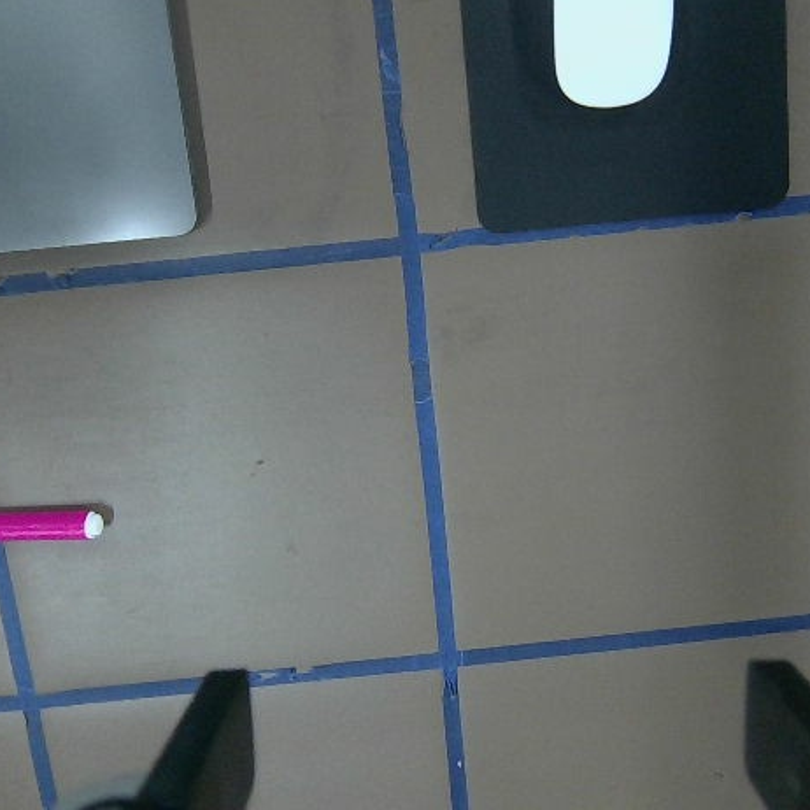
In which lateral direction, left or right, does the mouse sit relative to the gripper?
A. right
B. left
A
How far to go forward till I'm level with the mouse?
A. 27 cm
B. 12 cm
A
